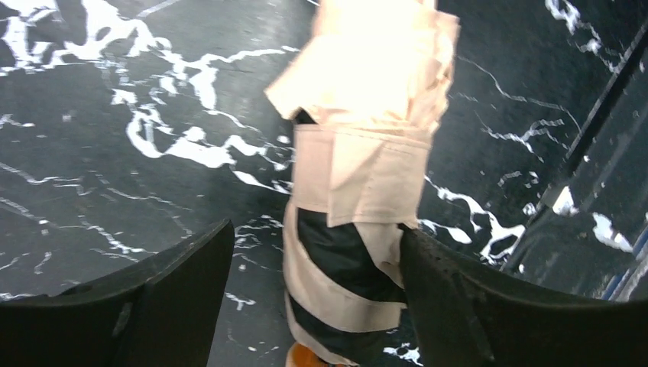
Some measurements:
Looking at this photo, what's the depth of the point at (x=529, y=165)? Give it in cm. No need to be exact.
18
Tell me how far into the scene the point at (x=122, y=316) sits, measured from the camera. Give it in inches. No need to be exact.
3
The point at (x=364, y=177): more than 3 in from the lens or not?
yep
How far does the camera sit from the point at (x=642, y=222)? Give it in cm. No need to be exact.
19
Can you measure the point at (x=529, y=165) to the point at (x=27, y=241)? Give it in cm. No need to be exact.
27
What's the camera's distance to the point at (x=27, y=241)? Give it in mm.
165
